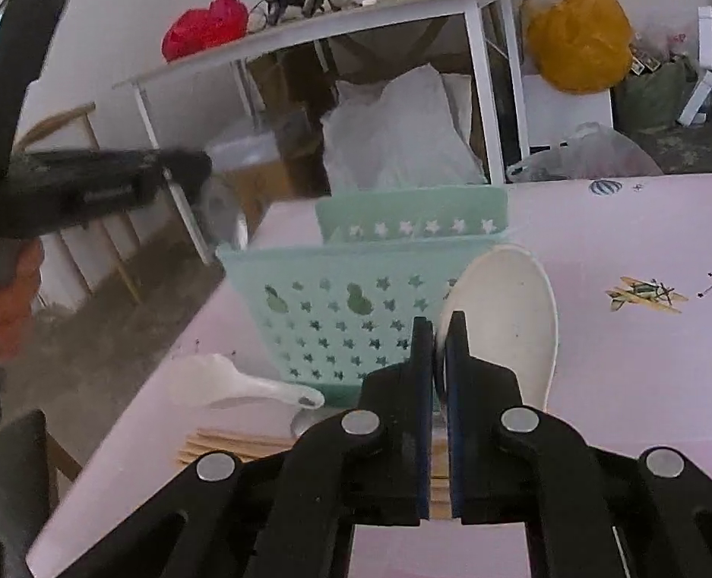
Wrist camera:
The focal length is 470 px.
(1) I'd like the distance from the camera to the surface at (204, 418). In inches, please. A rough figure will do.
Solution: About 15 in
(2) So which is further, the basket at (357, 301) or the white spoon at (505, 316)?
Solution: The basket
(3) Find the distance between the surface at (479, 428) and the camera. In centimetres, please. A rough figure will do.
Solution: About 8 cm
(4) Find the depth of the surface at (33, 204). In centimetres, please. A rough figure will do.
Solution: About 15 cm
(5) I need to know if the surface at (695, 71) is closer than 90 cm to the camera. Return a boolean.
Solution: False
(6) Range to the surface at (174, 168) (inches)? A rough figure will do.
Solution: About 9 in
